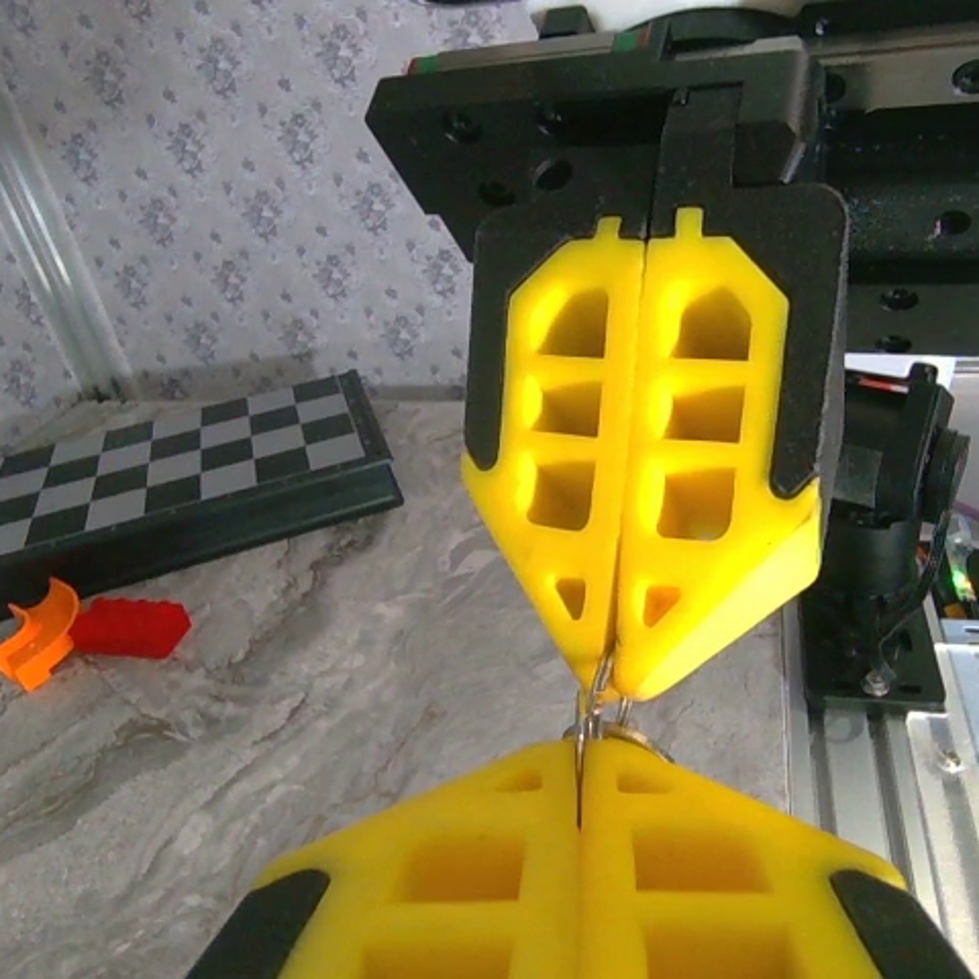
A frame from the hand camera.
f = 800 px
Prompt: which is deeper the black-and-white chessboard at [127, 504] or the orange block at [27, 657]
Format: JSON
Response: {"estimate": "black-and-white chessboard"}

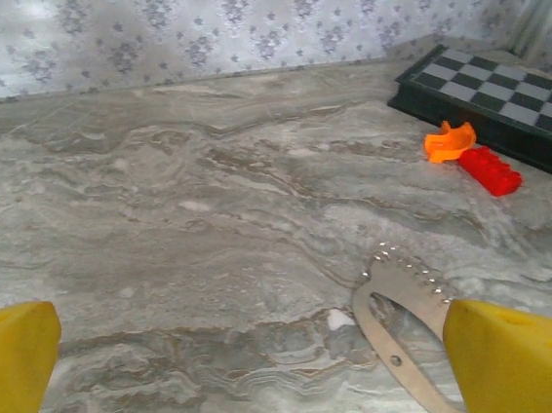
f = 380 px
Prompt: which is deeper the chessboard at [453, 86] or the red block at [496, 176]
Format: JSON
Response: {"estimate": "chessboard"}

